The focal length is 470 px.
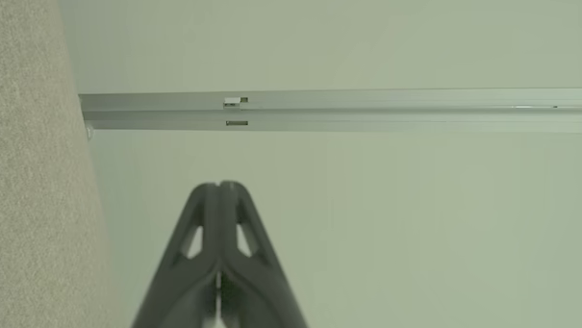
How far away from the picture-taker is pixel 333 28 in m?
0.642

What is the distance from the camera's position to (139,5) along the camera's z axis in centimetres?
60.2

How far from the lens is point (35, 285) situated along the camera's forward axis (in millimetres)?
275

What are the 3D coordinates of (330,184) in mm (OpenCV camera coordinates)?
(63, 34, 778)

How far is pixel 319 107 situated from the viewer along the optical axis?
70.7 centimetres

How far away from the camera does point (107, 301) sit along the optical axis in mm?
429

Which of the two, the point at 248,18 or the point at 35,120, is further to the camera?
the point at 248,18

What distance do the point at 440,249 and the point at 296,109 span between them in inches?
14.15

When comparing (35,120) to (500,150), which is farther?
(500,150)

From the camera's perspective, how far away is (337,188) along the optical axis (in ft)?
2.564

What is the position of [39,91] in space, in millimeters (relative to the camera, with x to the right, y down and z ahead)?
(-166, -49, 294)

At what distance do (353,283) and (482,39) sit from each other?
1.475 feet

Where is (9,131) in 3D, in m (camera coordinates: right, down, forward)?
(-0.160, -0.019, 0.249)

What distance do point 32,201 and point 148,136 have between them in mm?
447

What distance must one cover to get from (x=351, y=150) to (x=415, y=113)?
104mm

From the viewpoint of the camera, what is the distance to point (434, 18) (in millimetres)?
647

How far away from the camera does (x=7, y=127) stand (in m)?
0.247

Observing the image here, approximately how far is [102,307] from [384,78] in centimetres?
47.5

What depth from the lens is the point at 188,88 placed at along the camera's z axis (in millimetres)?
670

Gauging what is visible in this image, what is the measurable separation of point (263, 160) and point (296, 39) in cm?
19.7
